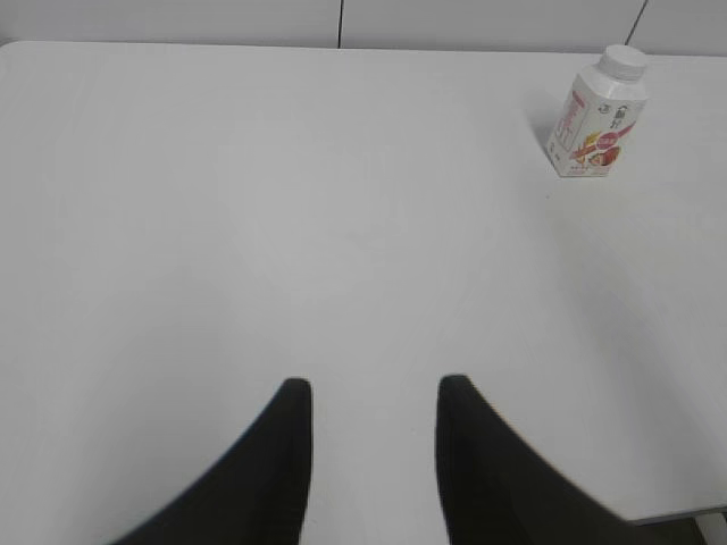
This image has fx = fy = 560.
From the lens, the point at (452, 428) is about 10cm away.
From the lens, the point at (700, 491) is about 34cm away.
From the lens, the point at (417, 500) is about 33cm away.
